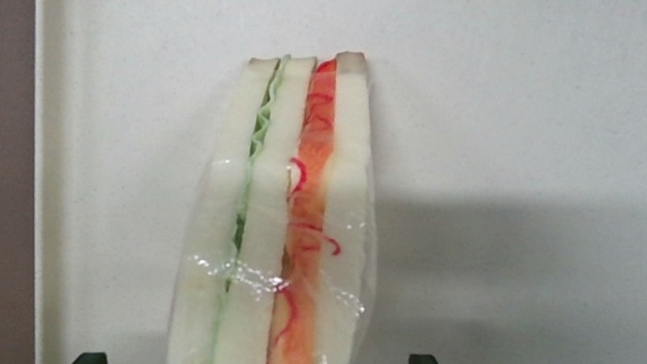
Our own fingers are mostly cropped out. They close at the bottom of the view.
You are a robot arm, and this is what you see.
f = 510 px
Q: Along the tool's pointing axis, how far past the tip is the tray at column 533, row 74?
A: approx. 4.8cm
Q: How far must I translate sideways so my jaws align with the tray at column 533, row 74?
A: right: 10.3cm
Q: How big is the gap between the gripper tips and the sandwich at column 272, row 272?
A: approx. 4.2cm
